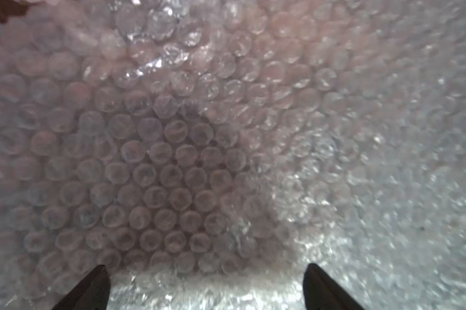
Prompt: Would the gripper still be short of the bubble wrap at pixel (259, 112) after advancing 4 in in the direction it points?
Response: no

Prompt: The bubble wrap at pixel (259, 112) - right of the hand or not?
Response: yes

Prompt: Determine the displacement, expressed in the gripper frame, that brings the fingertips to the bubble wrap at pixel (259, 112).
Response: 1.0 in to the right; 2.1 in up; 1.6 in forward

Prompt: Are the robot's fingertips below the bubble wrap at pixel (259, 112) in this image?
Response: yes

